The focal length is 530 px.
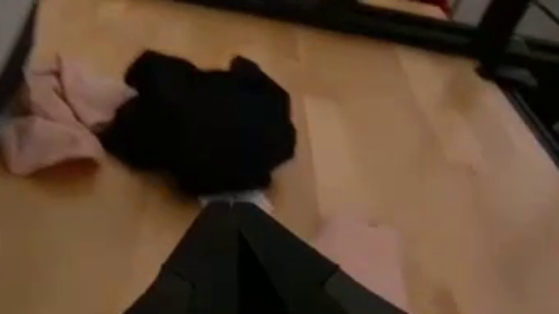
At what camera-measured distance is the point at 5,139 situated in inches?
13.91

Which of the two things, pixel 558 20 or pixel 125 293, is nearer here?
pixel 125 293

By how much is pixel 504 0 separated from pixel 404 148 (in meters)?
0.294

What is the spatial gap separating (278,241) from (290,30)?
1.994 feet

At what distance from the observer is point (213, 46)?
0.588 metres

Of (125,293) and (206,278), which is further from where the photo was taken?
(125,293)

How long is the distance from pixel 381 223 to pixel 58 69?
290mm

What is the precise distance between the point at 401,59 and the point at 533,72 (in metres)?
0.189

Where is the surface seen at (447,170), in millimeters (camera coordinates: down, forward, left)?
(12, 503, -145)

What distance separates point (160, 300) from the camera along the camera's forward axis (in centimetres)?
6.5

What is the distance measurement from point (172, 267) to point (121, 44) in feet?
1.659

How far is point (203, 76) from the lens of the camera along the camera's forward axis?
0.393 m

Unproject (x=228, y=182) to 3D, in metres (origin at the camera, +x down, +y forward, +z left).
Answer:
(0.018, 0.388, 0.039)

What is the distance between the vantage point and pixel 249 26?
0.651m

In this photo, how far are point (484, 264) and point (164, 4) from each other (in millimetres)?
459

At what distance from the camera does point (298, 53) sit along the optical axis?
62.3 centimetres

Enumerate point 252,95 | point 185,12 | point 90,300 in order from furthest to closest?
1. point 185,12
2. point 252,95
3. point 90,300

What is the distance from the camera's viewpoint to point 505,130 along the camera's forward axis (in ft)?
1.950

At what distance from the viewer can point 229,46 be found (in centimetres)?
59.7

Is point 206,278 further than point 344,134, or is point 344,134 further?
point 344,134

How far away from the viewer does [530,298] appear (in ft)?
1.313

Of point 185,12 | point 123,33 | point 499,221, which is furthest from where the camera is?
point 185,12

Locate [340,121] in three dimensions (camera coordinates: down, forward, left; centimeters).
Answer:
(-3.4, 52.5, -5.6)
